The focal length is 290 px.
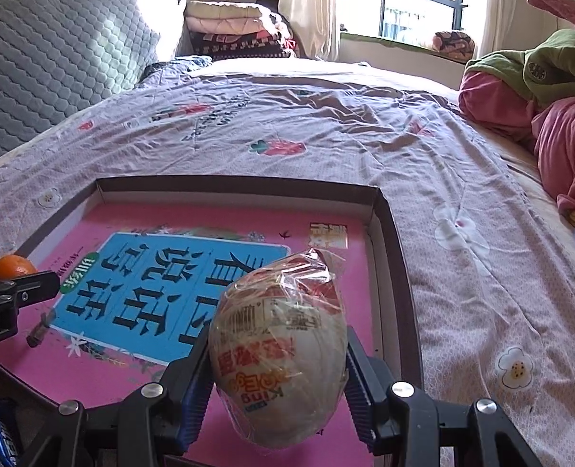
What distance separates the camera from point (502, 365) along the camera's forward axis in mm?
141

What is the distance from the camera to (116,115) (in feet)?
1.749

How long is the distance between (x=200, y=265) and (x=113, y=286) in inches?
2.74

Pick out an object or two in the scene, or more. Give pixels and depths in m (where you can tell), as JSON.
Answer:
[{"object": "orange", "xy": [12, 269]}, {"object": "plastic-wrapped bun", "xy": [279, 349], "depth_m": 0.078}]

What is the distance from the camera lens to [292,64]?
1.139 meters

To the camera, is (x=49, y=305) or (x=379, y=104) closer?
(x=49, y=305)

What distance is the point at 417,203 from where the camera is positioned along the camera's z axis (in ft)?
0.944

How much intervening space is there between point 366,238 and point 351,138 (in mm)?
259

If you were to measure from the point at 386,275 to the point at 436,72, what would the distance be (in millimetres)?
2867

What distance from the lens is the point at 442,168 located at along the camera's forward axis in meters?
0.364

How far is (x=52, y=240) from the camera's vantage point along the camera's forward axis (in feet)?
0.717

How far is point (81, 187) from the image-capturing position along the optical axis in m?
0.310

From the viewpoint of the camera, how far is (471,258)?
20.8cm

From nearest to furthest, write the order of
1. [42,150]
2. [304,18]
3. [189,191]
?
1. [189,191]
2. [42,150]
3. [304,18]

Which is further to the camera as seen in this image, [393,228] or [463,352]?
[393,228]

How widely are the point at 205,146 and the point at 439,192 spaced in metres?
0.315

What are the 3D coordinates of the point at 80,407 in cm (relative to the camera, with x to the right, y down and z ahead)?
(-5.7, 4.6, 5.5)

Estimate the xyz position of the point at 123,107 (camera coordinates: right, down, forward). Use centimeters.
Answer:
(-38.6, -31.0, 57.9)
